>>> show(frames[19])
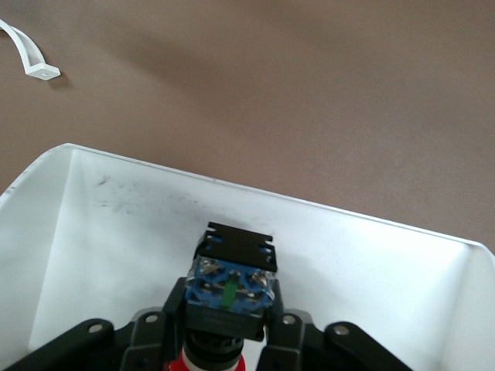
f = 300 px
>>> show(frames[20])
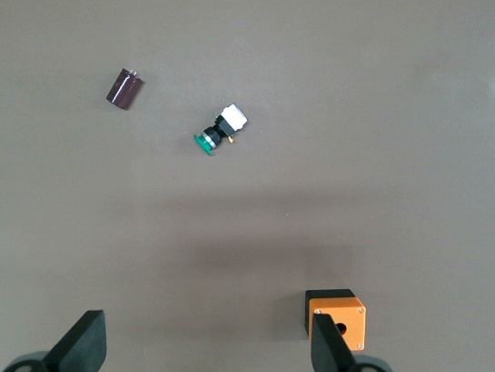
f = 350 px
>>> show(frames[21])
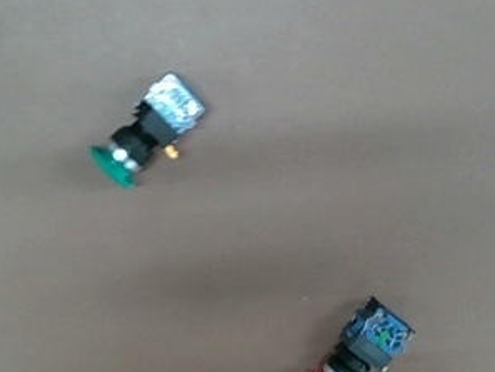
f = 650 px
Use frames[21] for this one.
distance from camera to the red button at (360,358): 45.8 cm
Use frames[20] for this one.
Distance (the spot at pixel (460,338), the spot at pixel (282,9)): 61.0 cm
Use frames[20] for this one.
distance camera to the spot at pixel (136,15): 50.7 cm
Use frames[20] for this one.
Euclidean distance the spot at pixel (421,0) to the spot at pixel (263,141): 30.7 cm
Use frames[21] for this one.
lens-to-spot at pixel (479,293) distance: 48.6 cm
